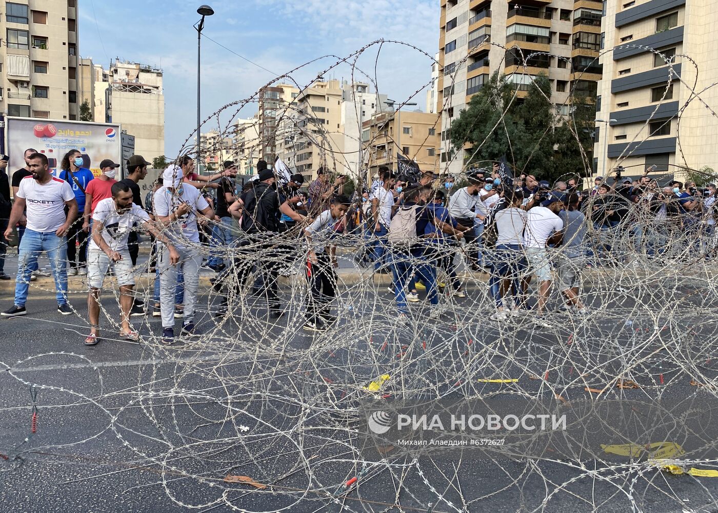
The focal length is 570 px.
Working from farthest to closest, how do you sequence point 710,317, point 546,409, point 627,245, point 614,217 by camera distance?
point 614,217 > point 627,245 > point 710,317 > point 546,409

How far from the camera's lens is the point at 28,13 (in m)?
50.3

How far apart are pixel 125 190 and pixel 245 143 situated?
1.24 m

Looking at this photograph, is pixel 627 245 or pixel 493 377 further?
pixel 627 245

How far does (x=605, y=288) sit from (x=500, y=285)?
0.72 meters

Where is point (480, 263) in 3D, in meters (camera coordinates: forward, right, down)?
(3.96, 0.85, 0.05)

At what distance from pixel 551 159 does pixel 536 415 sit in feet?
120

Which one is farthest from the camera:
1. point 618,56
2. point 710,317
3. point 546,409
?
point 618,56

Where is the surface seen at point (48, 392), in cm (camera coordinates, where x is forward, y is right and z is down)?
(404, -222, 97)

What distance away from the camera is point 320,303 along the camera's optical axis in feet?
11.5

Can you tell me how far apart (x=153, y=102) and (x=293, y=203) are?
76445mm

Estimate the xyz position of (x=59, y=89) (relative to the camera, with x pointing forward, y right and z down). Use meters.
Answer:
(52.22, -27.64, -15.39)

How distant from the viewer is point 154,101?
7538 centimetres

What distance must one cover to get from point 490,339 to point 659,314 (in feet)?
4.95

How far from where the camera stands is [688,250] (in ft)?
14.8

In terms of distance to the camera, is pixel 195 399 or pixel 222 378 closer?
pixel 222 378

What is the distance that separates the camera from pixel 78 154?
27.0 feet

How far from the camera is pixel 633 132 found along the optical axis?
1549 inches

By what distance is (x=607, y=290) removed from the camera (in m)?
3.46

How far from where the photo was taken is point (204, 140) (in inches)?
195

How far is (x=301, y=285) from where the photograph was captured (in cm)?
333

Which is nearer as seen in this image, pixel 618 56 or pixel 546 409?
pixel 546 409

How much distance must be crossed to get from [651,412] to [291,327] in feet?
7.20
